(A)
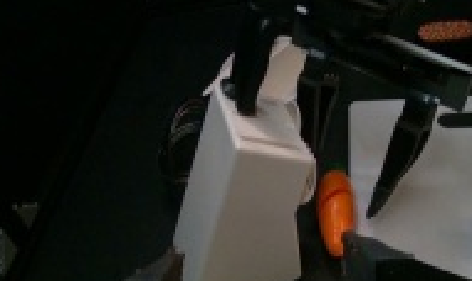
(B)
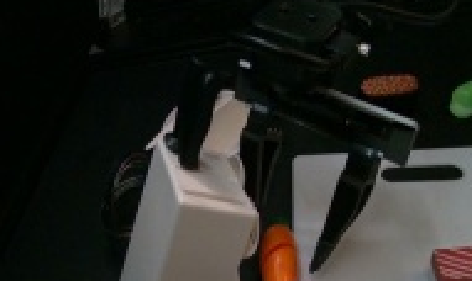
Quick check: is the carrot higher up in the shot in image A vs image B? yes
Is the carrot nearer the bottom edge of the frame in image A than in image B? no
